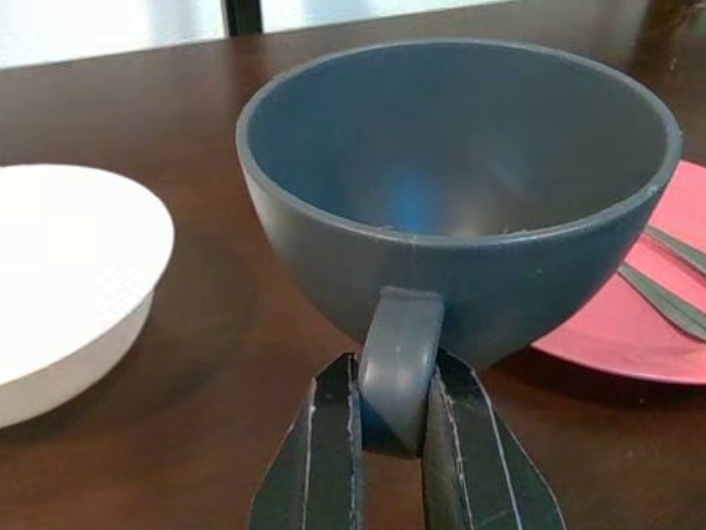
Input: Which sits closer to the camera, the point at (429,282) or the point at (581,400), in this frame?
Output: Going with the point at (429,282).
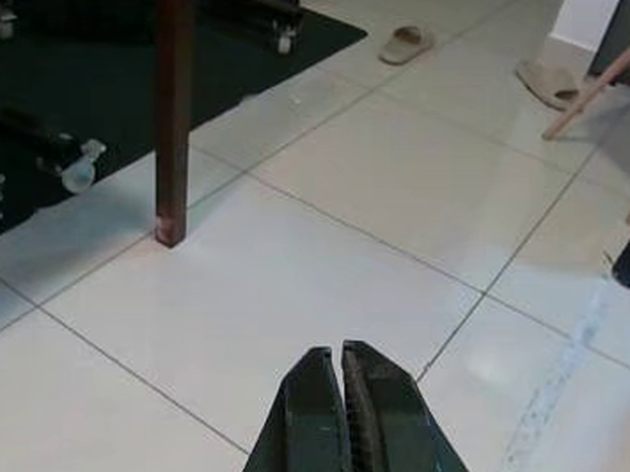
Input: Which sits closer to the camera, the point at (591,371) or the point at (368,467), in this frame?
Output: Going with the point at (368,467).
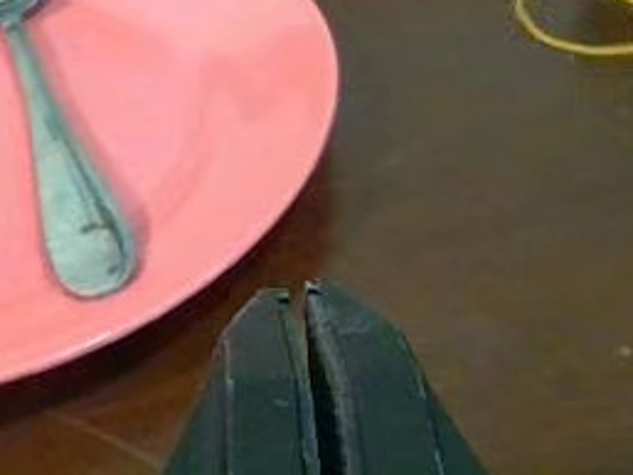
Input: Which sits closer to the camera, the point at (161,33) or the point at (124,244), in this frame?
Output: Going with the point at (124,244).
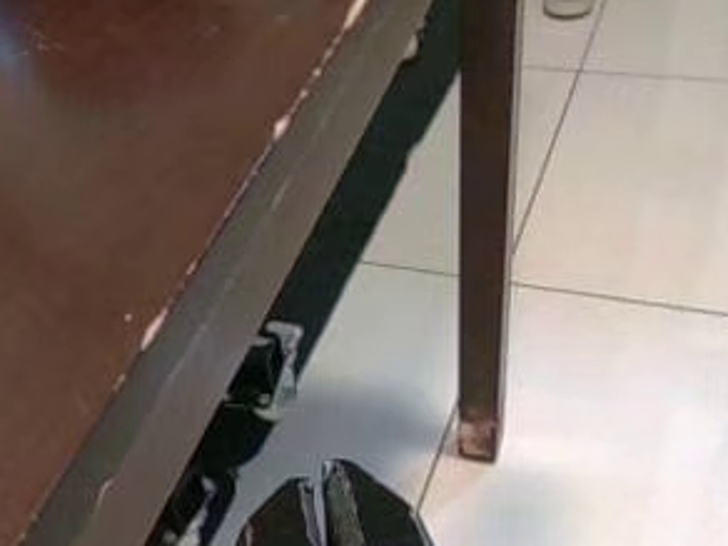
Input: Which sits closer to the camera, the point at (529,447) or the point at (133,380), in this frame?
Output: Going with the point at (133,380).
